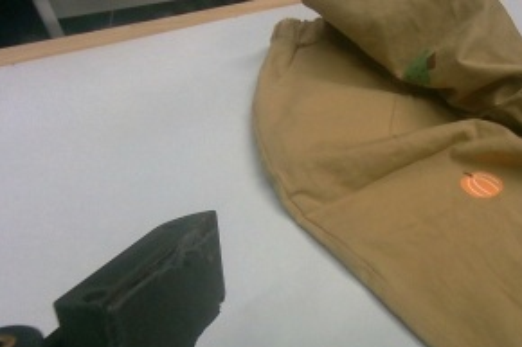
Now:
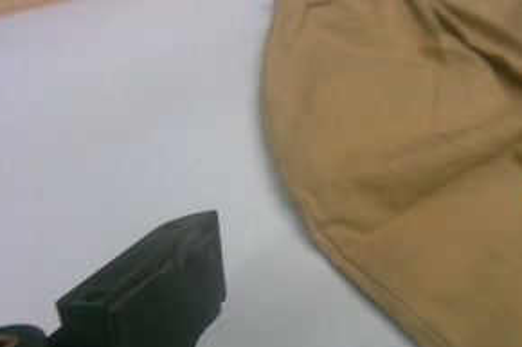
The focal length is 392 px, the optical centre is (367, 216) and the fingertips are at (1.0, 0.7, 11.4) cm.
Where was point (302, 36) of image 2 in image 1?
[290, 69]
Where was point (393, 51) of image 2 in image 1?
[359, 79]
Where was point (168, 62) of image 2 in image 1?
[180, 87]
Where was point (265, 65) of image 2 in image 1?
[258, 88]
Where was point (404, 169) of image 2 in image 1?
[358, 156]
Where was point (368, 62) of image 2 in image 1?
[338, 86]
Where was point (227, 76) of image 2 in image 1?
[227, 97]
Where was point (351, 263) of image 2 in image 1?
[311, 222]
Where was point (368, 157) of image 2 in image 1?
[331, 148]
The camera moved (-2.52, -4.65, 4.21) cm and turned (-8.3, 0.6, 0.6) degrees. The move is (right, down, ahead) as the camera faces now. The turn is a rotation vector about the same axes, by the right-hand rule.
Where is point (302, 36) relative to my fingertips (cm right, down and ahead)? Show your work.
Match in image 1: (290, 69)
Lens distortion: small
Corrected for the turn = (290, 69) rotated by (8.3, -0.6, -0.6) degrees = (278, 0)
Disparity in y = 0 - 36 = -36 px
Pixels from centre = 0 - 216 = -216 px
Depth = (focal length * move down - pixels from centre * move ahead) / disparity = (392 * (-4.65) - (-216) * 4.21) / (-36) = (-1822.8 - (-909.36)) / (-36) = -913.44 / (-36) = 25.4 cm
Right of the camera = (x - centre x) * depth / focal length = (302 - 367) * 25.4 / 392 = -4.2 cm
Down from the camera = (y - centre y) * depth / focal length = (36 - 216) * 25.4 / 392 = -11.7 cm
Offset = (right, down, depth) - fingertips = (-4.2, -11.7, 25.4) - (1.0, 0.7, 11.4) = (-5.2, -12.4, 14.0) cm
Between the fingers? no
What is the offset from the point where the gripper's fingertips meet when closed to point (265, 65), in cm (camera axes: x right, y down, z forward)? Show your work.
Match in image 1: (258, 88)
Lens distortion: small
Corrected for the turn = (258, 88) rotated by (8.3, -0.6, -0.6) degrees = (245, 22)
Disparity in y = 22 - 65 = -43 px
Pixels from centre = 22 - 216 = -194 px
Depth = (focal length * move down - pixels from centre * move ahead) / disparity = (392 * (-4.65) - (-194) * 4.21) / (-43) = (-1822.8 - (-816.74)) / (-43) = -1006.06 / (-43) = 23.4 cm
Right of the camera = (x - centre x) * depth / focal length = (265 - 367) * 23.4 / 392 = -6.1 cm
Down from the camera = (y - centre y) * depth / focal length = (65 - 216) * 23.4 / 392 = -9.0 cm
Offset = (right, down, depth) - fingertips = (-6.1, -9.0, 23.4) - (1.0, 0.7, 11.4) = (-7.1, -9.7, 12.0) cm
Between the fingers? no
